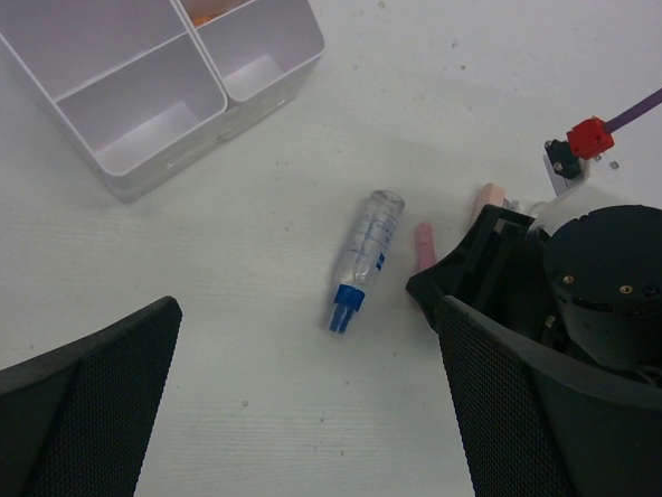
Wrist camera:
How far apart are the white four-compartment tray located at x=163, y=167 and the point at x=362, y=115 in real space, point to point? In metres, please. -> Somewhere around 0.197 m.
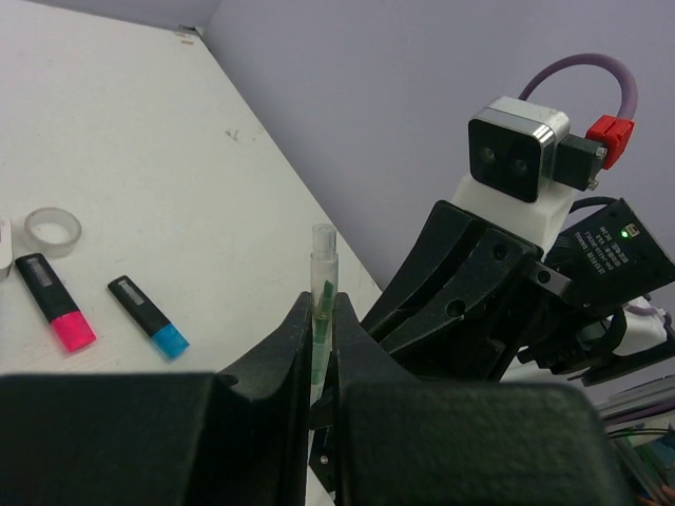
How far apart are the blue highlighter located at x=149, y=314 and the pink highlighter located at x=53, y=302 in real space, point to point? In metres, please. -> Somewhere around 0.087 m.
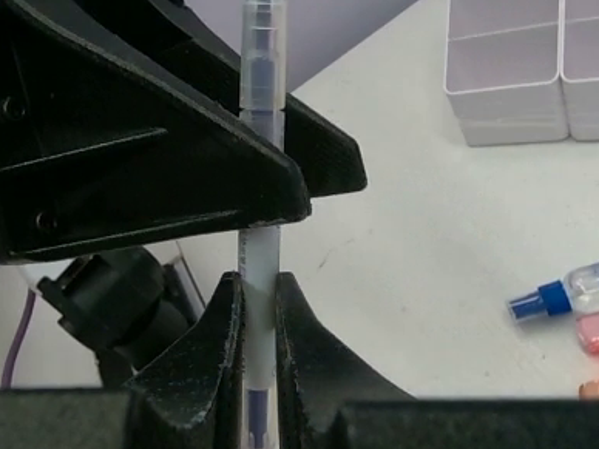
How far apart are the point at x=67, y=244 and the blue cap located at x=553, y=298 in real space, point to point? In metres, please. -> Somewhere around 0.368 m.
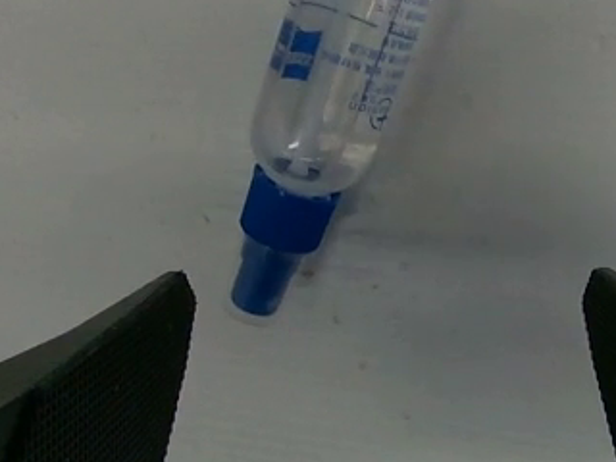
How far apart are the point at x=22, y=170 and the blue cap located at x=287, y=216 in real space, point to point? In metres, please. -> Somewhere around 0.094 m.
